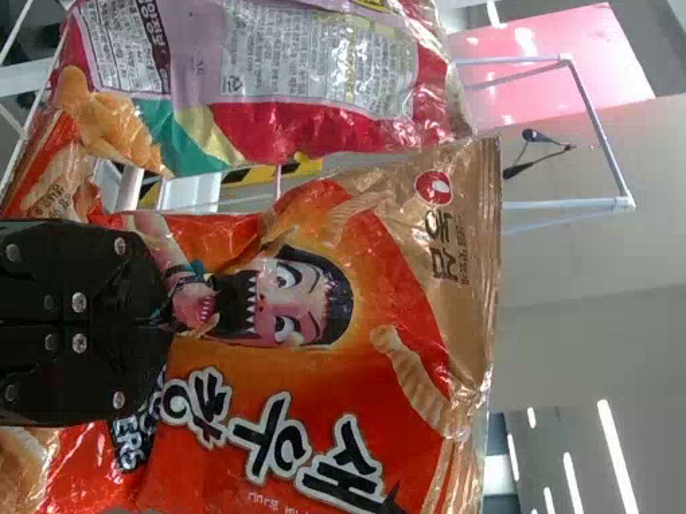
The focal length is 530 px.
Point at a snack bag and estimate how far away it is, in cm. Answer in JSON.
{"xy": [179, 86], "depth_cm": 26.5}
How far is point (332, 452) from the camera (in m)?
0.165
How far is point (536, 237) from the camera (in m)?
1.415
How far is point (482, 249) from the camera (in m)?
0.166
